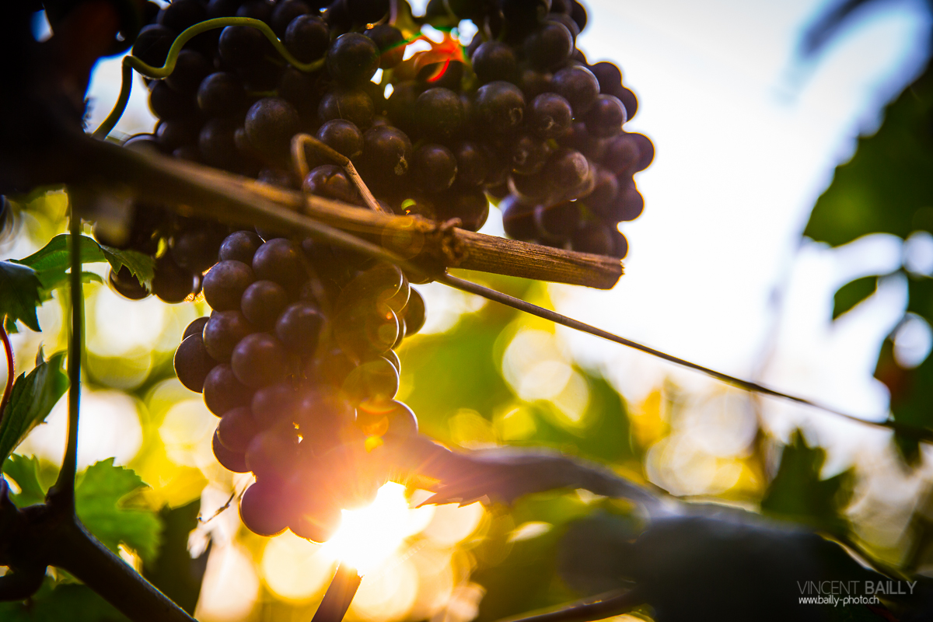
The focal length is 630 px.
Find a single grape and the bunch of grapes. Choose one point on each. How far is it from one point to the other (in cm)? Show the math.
Single grape: at (260, 360), depth ~ 16.2 cm
Bunch of grapes: at (300, 377), depth ~ 17.3 cm
Gap across the image ~ 0.9 cm
Depth gap = 17.3 - 16.2 = 1.1 cm
Distance = sqrt(gap across the image**2 + depth gap**2) = sqrt(0.9**2 + 1.1**2) = 1.4 cm
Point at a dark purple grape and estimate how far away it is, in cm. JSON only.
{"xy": [271, 125], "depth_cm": 17.3}
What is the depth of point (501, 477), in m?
0.173
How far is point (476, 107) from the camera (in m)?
0.190
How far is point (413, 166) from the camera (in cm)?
18.5
